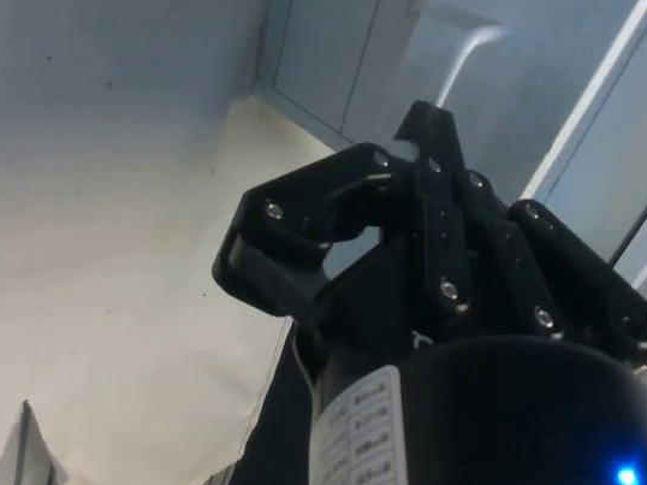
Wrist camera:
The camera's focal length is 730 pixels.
### Determine whether the spot at <129, 182> or the spot at <443, 11> is closer to the camera.
The spot at <443, 11>

### Please tell me the depth of the spot at <212, 24> as seen from the camera. A rough figure will do.
About 22 inches

### Which has more distance from the camera: the spot at <136, 460> or the spot at <633, 271>?
The spot at <136, 460>

### From this vantage point, how far off is the spot at <119, 71>? A rough figure will do.
About 20 inches

### the depth at the spot at <197, 171>? A rough figure will do.
About 25 inches

### need distance the spot at <197, 171> to the spot at <136, 460>
A rough figure will do.
About 17 inches

### Based on this photo, what's the distance between the spot at <633, 271> and the spot at <119, 71>? A rough figure will do.
About 15 inches

